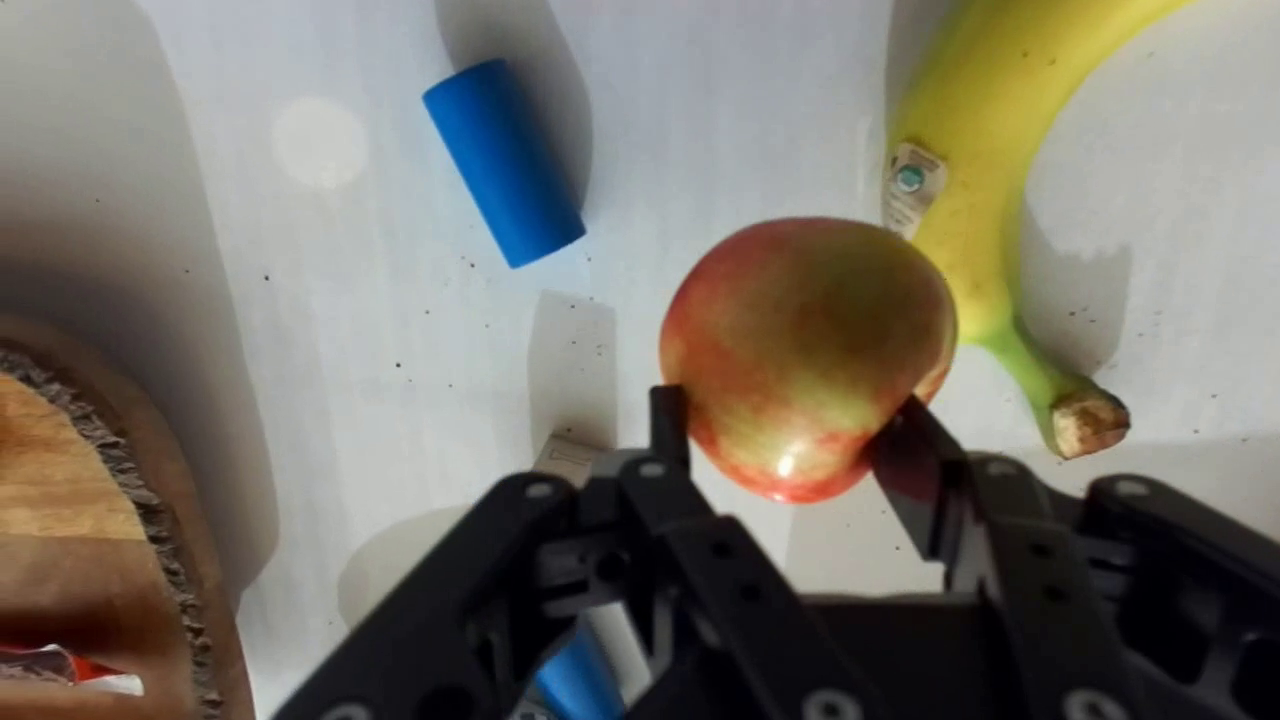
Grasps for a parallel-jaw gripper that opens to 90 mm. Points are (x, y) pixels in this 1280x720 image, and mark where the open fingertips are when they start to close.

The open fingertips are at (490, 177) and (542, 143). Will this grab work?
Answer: No

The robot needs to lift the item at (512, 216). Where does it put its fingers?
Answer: [[457, 193], [580, 131]]

